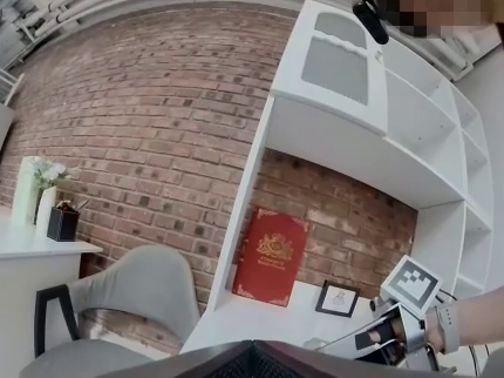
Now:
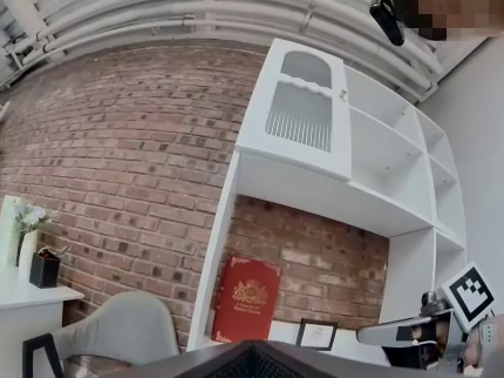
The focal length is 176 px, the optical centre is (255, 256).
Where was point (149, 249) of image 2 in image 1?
[171, 203]
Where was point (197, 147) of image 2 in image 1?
[223, 102]
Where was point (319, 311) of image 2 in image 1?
[341, 277]
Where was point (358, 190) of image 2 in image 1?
[394, 148]
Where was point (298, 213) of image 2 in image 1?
[326, 173]
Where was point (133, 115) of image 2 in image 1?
[155, 73]
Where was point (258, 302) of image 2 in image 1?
[283, 257]
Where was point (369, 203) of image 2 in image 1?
[403, 165]
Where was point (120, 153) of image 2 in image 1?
[142, 109]
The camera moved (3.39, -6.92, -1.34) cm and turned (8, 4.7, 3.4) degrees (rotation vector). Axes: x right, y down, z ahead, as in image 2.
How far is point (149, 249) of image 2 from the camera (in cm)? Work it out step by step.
In image 1: (171, 203)
Lens distortion: too large to triangulate
Estimated depth ≈ 64.0 cm
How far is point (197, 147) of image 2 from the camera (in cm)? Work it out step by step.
In image 1: (223, 102)
Lens distortion: too large to triangulate
Estimated depth ≈ 69.4 cm
